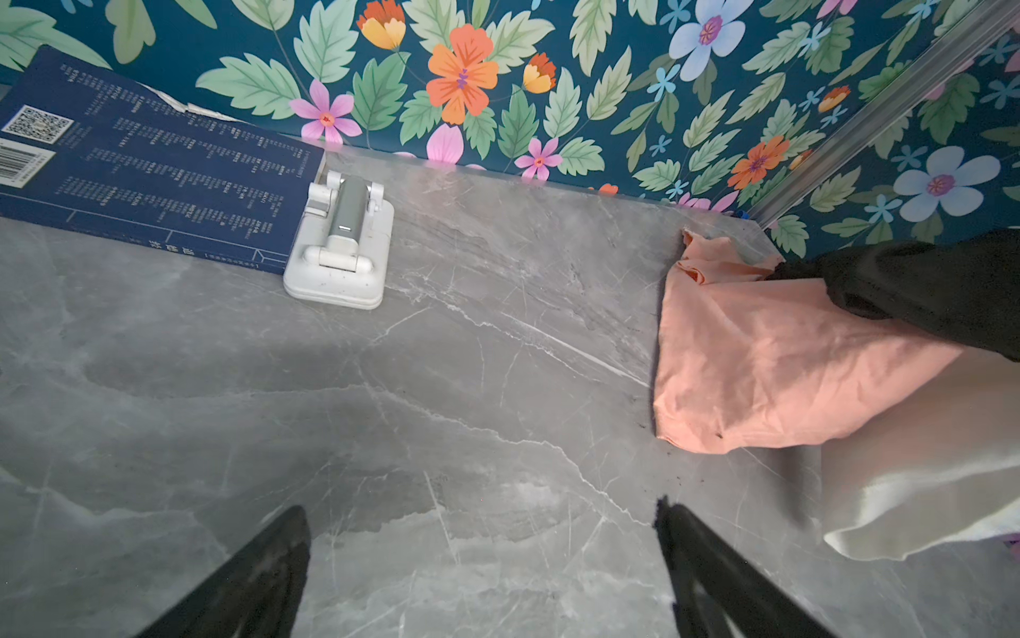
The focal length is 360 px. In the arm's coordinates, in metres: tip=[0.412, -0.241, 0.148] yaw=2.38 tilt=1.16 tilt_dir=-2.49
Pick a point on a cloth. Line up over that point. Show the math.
Cloth: pixel (883, 493)
Where the gripper would land: (401, 580)
Gap right in the picture ≈ 0.320 m
Gap up in the picture ≈ 0.048 m
Picture right, in the arm's axes = (cos(yaw), sin(yaw)) = (cos(2.38), sin(2.38)) = (-0.724, 0.690)
Picture up, in the arm's axes = (-sin(yaw), cos(yaw)) = (-0.690, -0.724)
Move = gap right · picture right + gap up · picture up = 0.320 · (-0.724, 0.690) + 0.048 · (-0.690, -0.724) = (-0.265, 0.186) m
Goal = tip + move = (0.412, -0.241) + (-0.265, 0.186) = (0.147, -0.055) m
Length of the move = √((-0.265)² + 0.186²) = 0.324 m
Lined up to begin with (within 0.02 m)? 0.324 ≥ 0.02, so no
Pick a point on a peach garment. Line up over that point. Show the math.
Peach garment: pixel (777, 370)
Where the gripper would land: (401, 580)
Gap right in the picture ≈ 0.281 m
Gap up in the picture ≈ 0.136 m
Picture right, in the arm's axes = (cos(yaw), sin(yaw)) = (cos(2.38), sin(2.38)) = (-0.724, 0.690)
Picture up, in the arm's axes = (-sin(yaw), cos(yaw)) = (-0.690, -0.724)
Move = gap right · picture right + gap up · picture up = 0.281 · (-0.724, 0.690) + 0.136 · (-0.690, -0.724) = (-0.297, 0.095) m
Goal = tip + move = (0.412, -0.241) + (-0.297, 0.095) = (0.115, -0.146) m
Length of the move = √((-0.297)² + 0.095²) = 0.312 m
Lined up to begin with (within 0.02 m)? 0.312 ≥ 0.02, so no
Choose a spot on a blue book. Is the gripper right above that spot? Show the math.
Blue book: pixel (115, 167)
Where the gripper would land: (401, 580)
Gap right in the picture ≈ -0.228 m
Gap up in the picture ≈ 0.211 m
Picture right, in the arm's axes = (cos(yaw), sin(yaw)) = (cos(2.38), sin(2.38)) = (-0.724, 0.690)
Picture up, in the arm's axes = (-sin(yaw), cos(yaw)) = (-0.690, -0.724)
Move = gap right · picture right + gap up · picture up = -0.228 · (-0.724, 0.690) + 0.211 · (-0.690, -0.724) = (0.019, -0.310) m
Goal = tip + move = (0.412, -0.241) + (0.019, -0.310) = (0.431, -0.551) m
Length of the move = √(0.019² + (-0.310)²) = 0.311 m
Lined up (within 0.02 m)? 0.311 ≥ 0.02, so no
